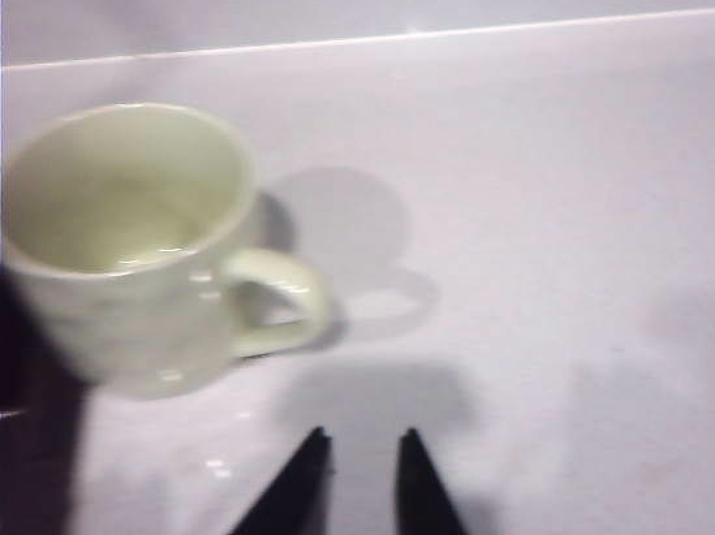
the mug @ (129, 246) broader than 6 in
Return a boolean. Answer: false
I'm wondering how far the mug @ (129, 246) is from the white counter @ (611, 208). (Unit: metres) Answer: 0.260 m
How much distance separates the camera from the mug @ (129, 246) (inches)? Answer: 11.3 in
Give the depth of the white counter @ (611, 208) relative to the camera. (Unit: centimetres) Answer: 34.9 cm
